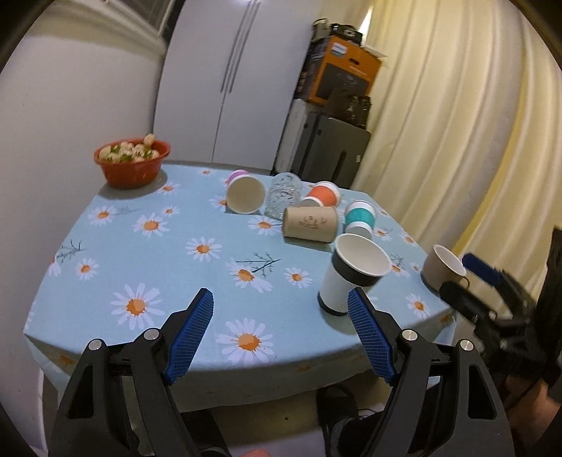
xyz of the beige mug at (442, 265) relative to the camera, in centimetres, axes x right, y down, z forward.
Answer:
31.6, 6.1, 34.1
